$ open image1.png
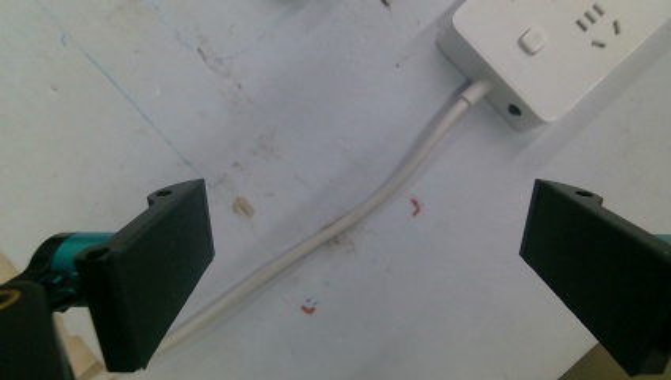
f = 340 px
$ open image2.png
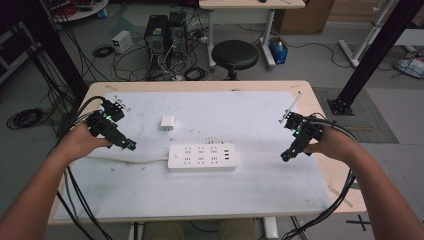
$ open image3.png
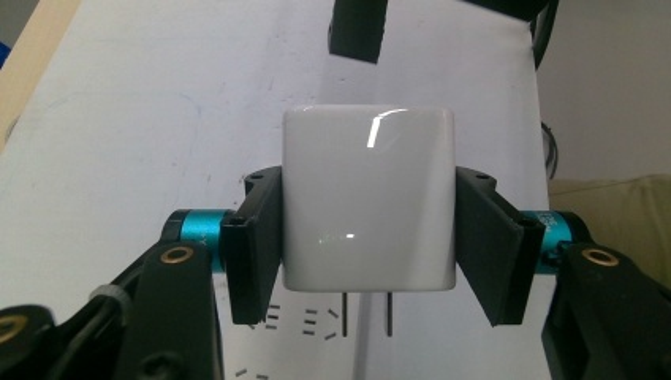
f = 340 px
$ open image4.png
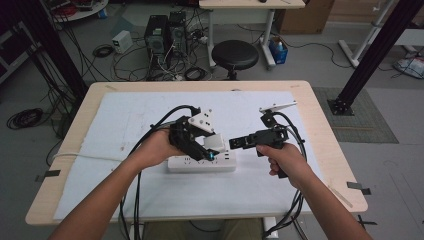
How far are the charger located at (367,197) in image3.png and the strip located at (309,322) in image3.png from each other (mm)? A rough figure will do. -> 152
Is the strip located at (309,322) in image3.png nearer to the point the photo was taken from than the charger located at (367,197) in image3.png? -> No.
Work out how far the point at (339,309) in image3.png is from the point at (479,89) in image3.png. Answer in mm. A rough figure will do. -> 218
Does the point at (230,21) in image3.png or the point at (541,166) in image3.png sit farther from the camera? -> point at (230,21) in image3.png
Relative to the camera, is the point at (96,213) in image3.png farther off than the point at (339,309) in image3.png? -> Yes.
